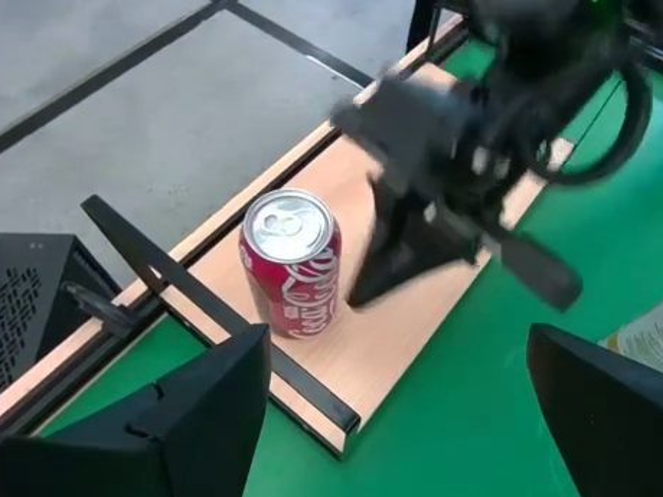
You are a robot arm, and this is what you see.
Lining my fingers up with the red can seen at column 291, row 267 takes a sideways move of 2 in to the left.
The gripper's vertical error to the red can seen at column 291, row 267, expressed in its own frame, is 2 in down.
